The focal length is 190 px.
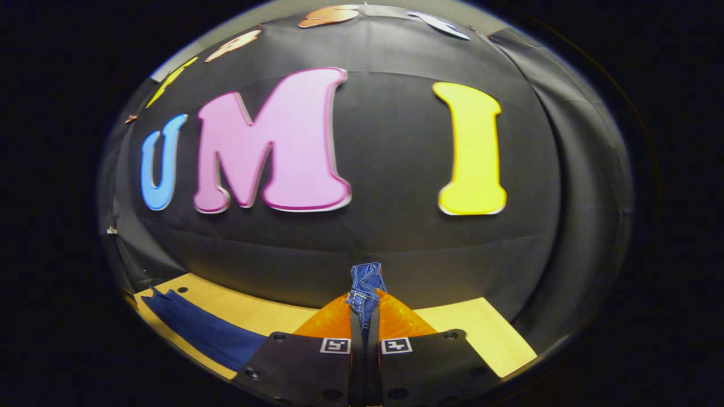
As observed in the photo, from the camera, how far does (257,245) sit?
0.327 meters

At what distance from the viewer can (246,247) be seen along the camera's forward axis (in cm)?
33.0

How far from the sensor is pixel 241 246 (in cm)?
32.9
